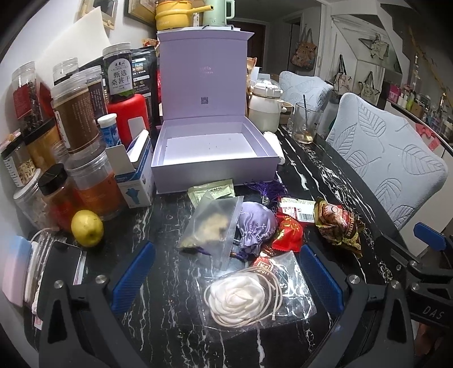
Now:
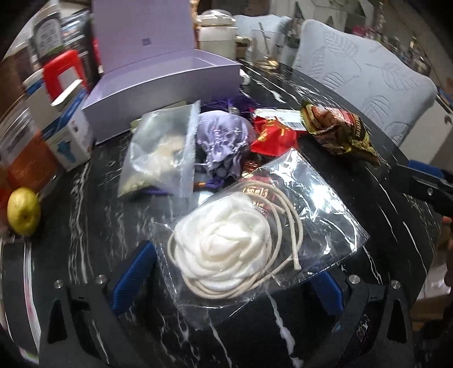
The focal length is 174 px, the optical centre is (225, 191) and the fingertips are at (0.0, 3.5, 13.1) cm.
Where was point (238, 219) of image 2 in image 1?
[249, 289]
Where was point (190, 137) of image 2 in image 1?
[233, 223]
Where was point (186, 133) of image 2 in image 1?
[231, 219]
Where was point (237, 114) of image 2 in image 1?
[267, 205]
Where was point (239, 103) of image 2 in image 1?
[271, 191]
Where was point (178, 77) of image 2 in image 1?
[229, 162]
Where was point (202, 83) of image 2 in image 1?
[247, 167]
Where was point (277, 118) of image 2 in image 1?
[296, 209]
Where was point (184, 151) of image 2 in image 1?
[227, 232]
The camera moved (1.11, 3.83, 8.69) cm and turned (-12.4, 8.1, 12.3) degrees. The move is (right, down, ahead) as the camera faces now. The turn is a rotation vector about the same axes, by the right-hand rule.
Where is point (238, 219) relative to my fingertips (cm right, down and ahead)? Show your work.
In image 1: (249, 289)
Lens distortion: too large to triangulate
Depth by eye ≈ 10.2 cm
Right of the camera = (x - centre x) × depth / focal length = (238 - 225) × 10.2 / 174 = 0.8 cm
Down from the camera = (y - centre y) × depth / focal length = (219 - 191) × 10.2 / 174 = 1.6 cm
From the fingertips = (right, down, depth) - fingertips = (0.8, 1.6, 10.2) - (0.0, 3.5, 13.1) = (0.8, -1.9, -2.9) cm
Between the fingers? no
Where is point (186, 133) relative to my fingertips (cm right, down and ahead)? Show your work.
In image 1: (231, 219)
Lens distortion: too large to triangulate
Depth by eye ≈ 14.2 cm
Right of the camera ≈ -3.4 cm
Down from the camera ≈ -5.1 cm
From the fingertips = (right, down, depth) - fingertips = (-3.4, -5.1, 14.2) - (0.0, 3.5, 13.1) = (-3.4, -8.6, 1.1) cm
Between the fingers? no
